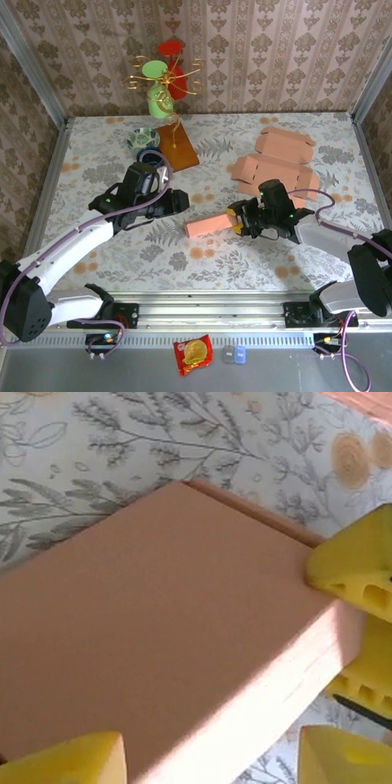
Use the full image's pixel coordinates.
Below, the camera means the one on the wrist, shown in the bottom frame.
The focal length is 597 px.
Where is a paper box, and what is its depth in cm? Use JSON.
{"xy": [136, 647], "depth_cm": 20.1}
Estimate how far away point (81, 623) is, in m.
0.211
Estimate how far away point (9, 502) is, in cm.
25.1
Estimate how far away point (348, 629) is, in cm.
23.5
